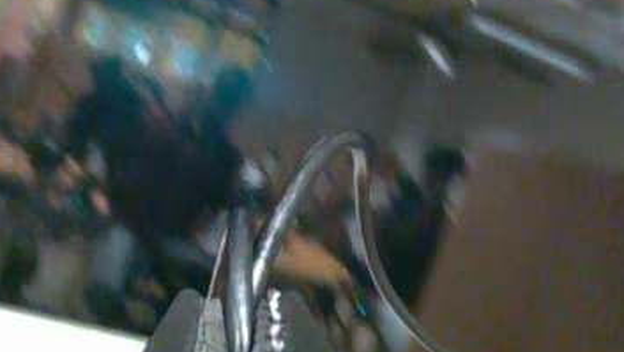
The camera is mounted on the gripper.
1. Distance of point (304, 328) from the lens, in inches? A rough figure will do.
about 3 inches
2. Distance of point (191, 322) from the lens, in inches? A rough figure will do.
about 3 inches
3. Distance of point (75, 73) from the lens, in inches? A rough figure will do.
about 51 inches
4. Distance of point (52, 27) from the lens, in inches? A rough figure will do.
about 52 inches
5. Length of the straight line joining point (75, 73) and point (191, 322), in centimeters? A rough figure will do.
about 136 centimeters
